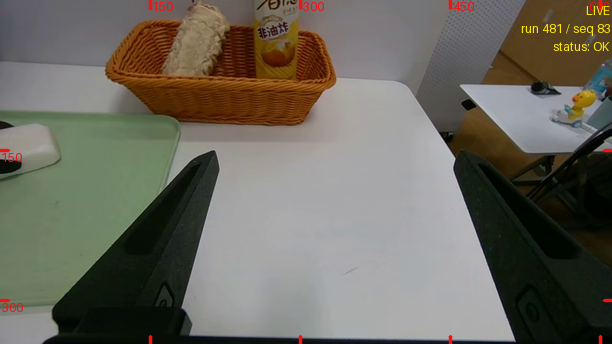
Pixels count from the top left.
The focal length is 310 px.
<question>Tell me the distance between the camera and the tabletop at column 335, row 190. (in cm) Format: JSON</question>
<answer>{"value_cm": 39.5}</answer>
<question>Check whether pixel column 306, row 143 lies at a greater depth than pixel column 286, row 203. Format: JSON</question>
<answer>{"value": true}</answer>
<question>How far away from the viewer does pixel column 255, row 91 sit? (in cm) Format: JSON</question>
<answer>{"value_cm": 40.6}</answer>
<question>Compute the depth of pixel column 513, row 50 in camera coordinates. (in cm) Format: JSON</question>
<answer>{"value_cm": 285.9}</answer>
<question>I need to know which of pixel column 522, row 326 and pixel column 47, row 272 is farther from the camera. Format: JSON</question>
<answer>{"value": "pixel column 47, row 272"}</answer>
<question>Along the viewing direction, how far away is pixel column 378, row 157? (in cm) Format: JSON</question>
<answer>{"value_cm": 45.4}</answer>
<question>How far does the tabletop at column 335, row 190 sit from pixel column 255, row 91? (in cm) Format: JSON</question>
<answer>{"value_cm": 16.5}</answer>
